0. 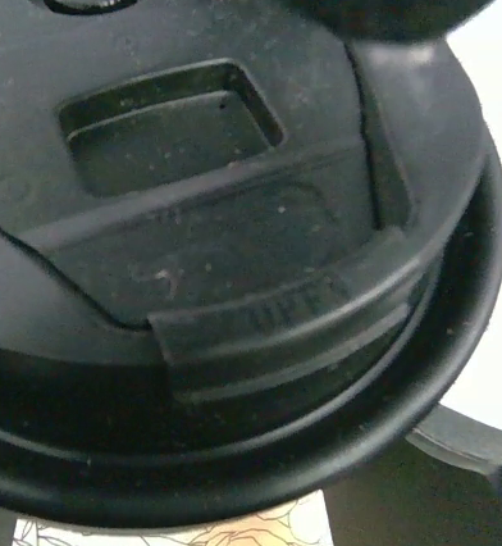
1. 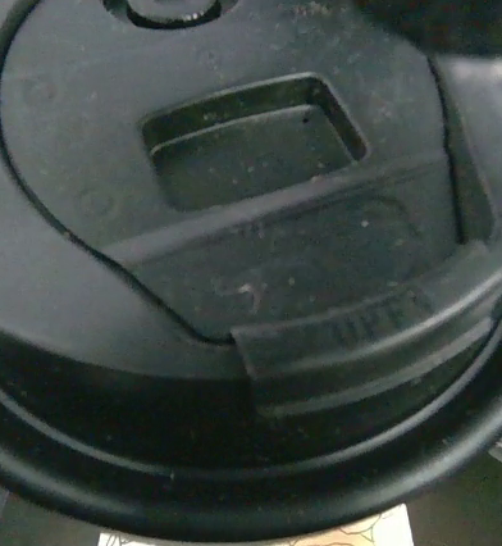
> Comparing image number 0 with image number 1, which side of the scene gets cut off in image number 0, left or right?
left
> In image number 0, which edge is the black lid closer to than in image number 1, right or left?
left
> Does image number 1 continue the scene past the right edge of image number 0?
no
